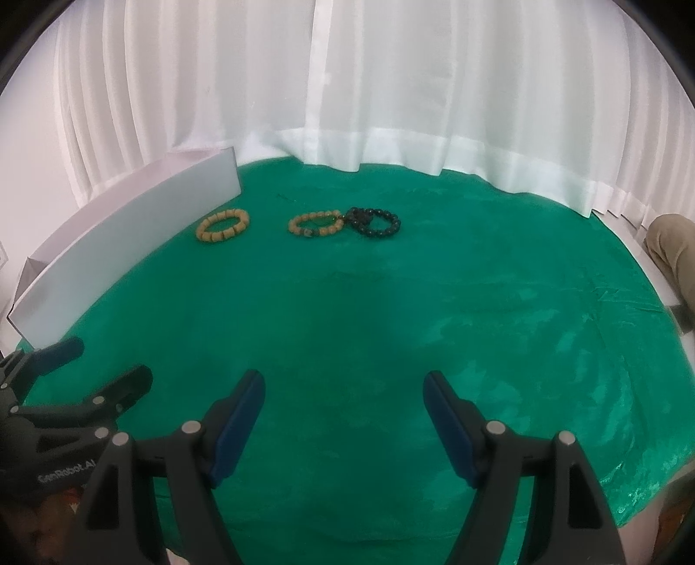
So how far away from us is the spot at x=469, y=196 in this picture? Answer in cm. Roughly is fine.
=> 42cm.
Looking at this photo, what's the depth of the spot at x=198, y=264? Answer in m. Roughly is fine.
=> 0.32m.
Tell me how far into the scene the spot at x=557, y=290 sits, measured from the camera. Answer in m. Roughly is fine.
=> 0.25m.
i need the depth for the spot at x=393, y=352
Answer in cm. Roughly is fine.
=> 21cm.
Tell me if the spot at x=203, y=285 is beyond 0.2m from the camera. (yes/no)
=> Yes.
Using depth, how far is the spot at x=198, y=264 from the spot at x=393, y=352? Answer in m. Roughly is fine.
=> 0.27m.
